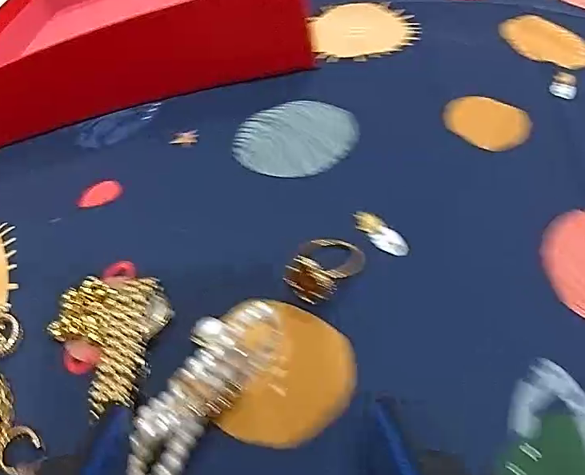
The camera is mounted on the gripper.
Q: Tell me how far into the scene the spot at column 262, row 301 sits, measured from the camera. Answer in a sentence.
A: I'd estimate 6.1 in.
Q: Between the spot at column 262, row 301 and the spot at column 244, row 233, what's the distance? Tell me briefly.
A: Around 1.2 in.
Q: What's the depth of the spot at column 21, row 121 in this frame? Answer in a sentence.
A: The spot at column 21, row 121 sits about 9.5 in away.
Q: Less than 7 in between the lens and the spot at column 398, row 25?
A: no
